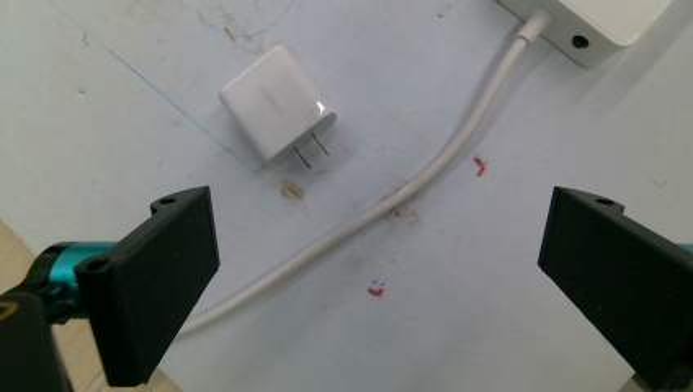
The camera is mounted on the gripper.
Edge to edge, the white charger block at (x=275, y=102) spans 4.5 cm.
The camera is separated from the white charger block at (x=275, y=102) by 19.0 cm.
